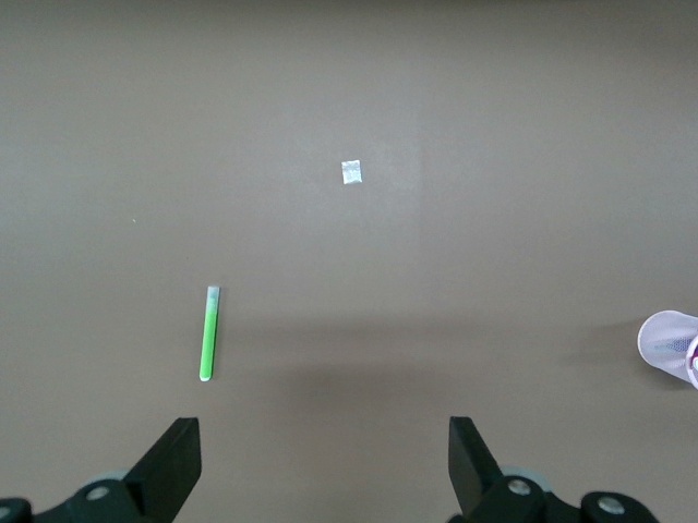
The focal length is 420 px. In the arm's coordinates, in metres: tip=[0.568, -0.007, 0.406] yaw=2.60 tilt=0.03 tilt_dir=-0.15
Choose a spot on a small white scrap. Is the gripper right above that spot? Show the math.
Small white scrap: pixel (350, 168)
Spot straight below the gripper: (354, 281)
Offset right in the image ≈ -0.002 m
Offset up in the image ≈ 0.151 m
Image right, in the arm's axes = (cos(yaw), sin(yaw)) = (cos(2.60), sin(2.60)) = (-0.857, 0.516)
Image up, in the arm's axes = (-sin(yaw), cos(yaw)) = (-0.516, -0.857)
Move = offset right × image right + offset up × image up = -0.002 × (-0.857, 0.516) + 0.151 × (-0.516, -0.857) = (-0.076, -0.130) m
Goal = tip + move = (0.568, -0.007) + (-0.076, -0.130) = (0.492, -0.137) m
Distance to move = √((-0.076)² + (-0.130)²) = 0.151 m
Lined up (within 0.02 m)? 0.151 ≥ 0.02, so no
